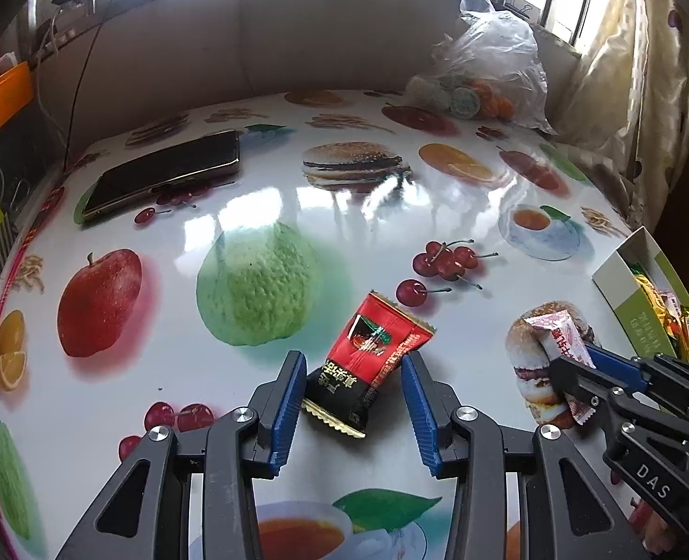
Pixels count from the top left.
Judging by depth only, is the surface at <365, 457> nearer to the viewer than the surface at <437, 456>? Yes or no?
No.
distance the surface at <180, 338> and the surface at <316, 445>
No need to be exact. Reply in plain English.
That's roughly 0.09 meters.
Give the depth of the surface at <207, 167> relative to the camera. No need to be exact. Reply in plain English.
The surface at <207, 167> sits about 0.21 meters away.
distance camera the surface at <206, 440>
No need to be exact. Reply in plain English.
Looks like 0.07 meters.
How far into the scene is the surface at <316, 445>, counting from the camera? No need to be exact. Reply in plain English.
Approximately 0.11 meters.
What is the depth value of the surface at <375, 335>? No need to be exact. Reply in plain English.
Its depth is about 0.13 meters.
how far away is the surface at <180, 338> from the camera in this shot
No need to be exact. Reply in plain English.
It's about 0.13 meters away.
